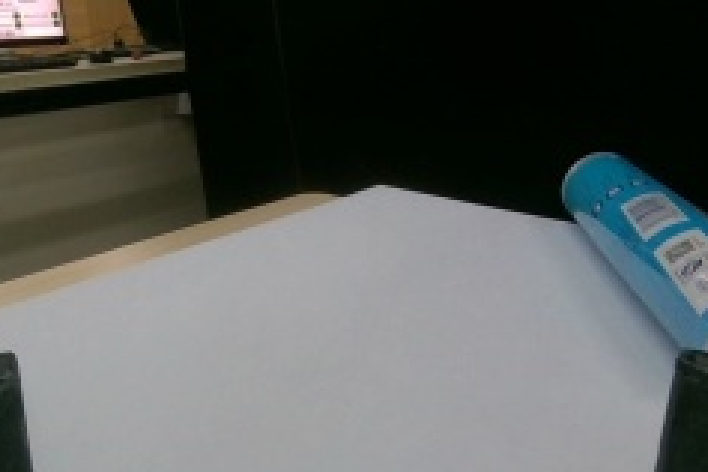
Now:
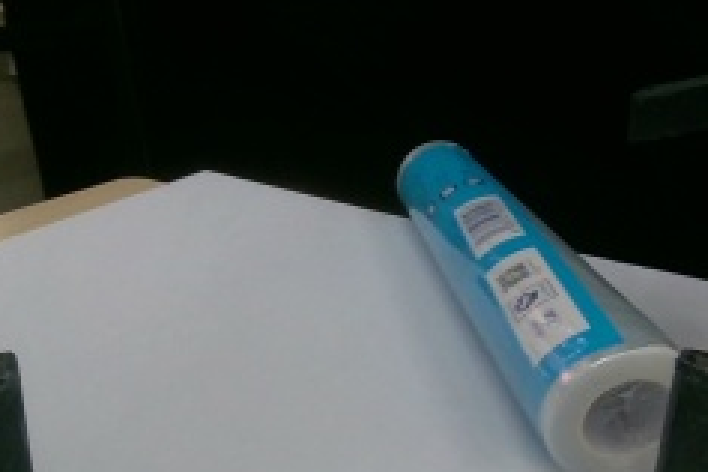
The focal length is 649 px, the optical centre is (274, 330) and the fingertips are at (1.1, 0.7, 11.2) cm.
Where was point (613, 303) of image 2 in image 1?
out of view
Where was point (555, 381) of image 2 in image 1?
out of view
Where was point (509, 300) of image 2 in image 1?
[676, 268]
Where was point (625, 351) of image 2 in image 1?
out of view
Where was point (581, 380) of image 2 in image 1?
out of view
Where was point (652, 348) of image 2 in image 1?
out of view
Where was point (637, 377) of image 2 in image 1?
out of view
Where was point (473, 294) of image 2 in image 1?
[641, 270]
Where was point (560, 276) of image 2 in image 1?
out of view
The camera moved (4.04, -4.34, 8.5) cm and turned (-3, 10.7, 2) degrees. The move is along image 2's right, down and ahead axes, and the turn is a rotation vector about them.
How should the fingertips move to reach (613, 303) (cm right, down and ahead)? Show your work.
Same point in image 1: out of view, so can't triangulate
Estimated depth ~ 24.7 cm
Right of the camera = (x - centre x) * depth / focal length = (613 - 274) * 24.7 / 649 = 12.9 cm
Down from the camera = (y - centre y) * depth / focal length = (303 - 330) * 24.7 / 649 = -1.0 cm
Offset = (right, down, depth) - fingertips = (12.9, -1.0, 24.7) - (1.1, 0.7, 11.2) = (11.8, -1.7, 13.5) cm
Between the fingers? no
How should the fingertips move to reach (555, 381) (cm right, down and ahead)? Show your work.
Same point in image 1: out of view, so can't triangulate
Estimated depth ~ 23.0 cm
Right of the camera = (x - centre x) * depth / focal length = (555 - 274) * 23.0 / 649 = 10.0 cm
Down from the camera = (y - centre y) * depth / focal length = (381 - 330) * 23.0 / 649 = 1.8 cm
Offset = (right, down, depth) - fingertips = (10.0, 1.8, 23.0) - (1.1, 0.7, 11.2) = (8.9, 1.1, 11.8) cm
Between the fingers? no
